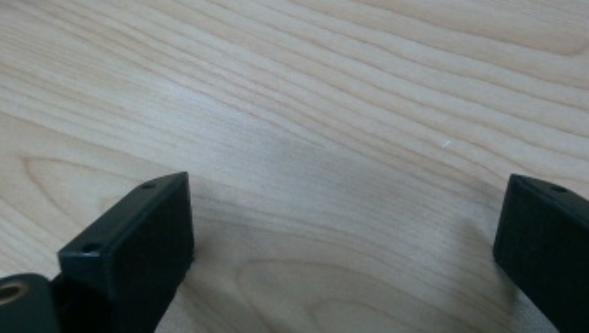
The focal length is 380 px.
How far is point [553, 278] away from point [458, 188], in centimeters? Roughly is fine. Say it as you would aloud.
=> Four centimetres
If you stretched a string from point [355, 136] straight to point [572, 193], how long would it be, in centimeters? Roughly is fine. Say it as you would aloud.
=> Six centimetres
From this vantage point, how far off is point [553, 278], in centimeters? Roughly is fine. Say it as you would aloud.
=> Seven centimetres
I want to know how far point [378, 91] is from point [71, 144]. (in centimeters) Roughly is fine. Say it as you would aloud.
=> Ten centimetres
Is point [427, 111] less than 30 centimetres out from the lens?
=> Yes
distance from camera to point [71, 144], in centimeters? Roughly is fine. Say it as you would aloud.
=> Twelve centimetres
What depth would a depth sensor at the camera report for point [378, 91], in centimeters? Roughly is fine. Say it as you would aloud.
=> Thirteen centimetres
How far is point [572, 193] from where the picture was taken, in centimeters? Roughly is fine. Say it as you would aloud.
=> Eight centimetres
